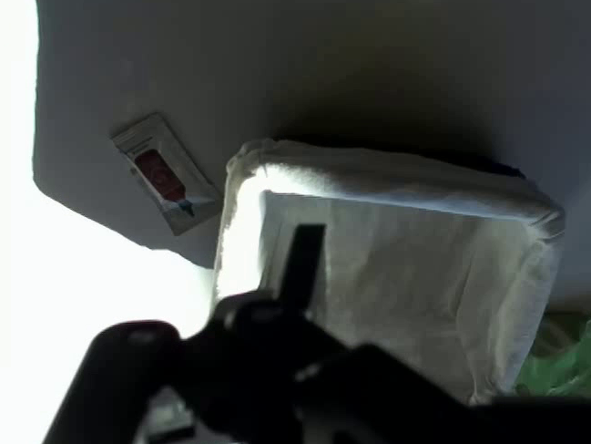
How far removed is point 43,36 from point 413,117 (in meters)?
0.22

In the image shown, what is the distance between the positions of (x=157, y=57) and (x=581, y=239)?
29.9 centimetres

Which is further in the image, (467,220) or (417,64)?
(467,220)

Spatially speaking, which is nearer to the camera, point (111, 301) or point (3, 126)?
point (3, 126)

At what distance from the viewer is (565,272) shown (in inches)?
17.87

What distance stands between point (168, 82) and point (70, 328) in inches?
7.79

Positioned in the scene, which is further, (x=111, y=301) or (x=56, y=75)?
(x=111, y=301)

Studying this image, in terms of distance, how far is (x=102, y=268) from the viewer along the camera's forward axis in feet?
1.54

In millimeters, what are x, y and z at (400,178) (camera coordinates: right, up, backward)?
(54, 22, -338)

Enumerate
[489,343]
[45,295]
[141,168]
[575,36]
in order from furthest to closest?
[45,295] → [141,168] → [489,343] → [575,36]

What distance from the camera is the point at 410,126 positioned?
1.342 feet

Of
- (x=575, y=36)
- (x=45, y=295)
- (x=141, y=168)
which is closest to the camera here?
(x=575, y=36)

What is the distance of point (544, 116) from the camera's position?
40.0cm

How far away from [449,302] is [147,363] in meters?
0.36

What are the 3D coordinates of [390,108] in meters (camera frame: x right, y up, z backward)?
(0.058, 0.070, -0.404)

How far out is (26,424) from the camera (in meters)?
0.54

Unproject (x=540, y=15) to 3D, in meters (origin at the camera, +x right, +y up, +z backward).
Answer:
(0.143, 0.120, -0.371)

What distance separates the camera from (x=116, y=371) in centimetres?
10.4

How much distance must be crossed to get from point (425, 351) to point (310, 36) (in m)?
0.21

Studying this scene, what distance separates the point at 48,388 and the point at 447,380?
29.6 cm

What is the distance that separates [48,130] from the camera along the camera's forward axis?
1.394ft

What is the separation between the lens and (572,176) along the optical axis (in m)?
0.42

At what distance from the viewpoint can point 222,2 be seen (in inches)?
15.01
